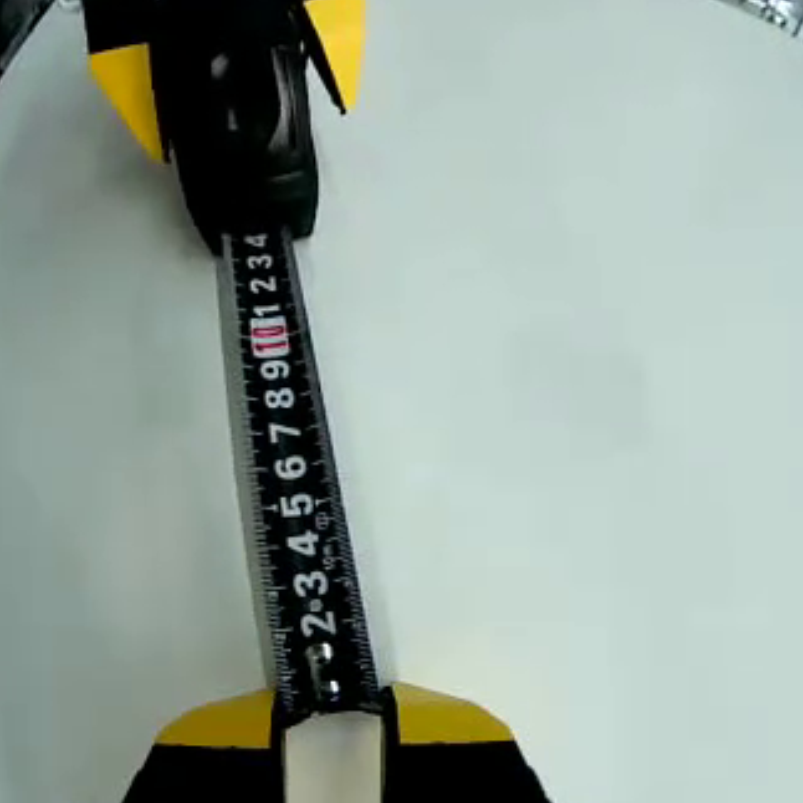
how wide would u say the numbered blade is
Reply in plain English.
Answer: About 2.3 centimeters across.
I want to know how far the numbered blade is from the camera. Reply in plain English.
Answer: About 12.0 centimeters from the camera.
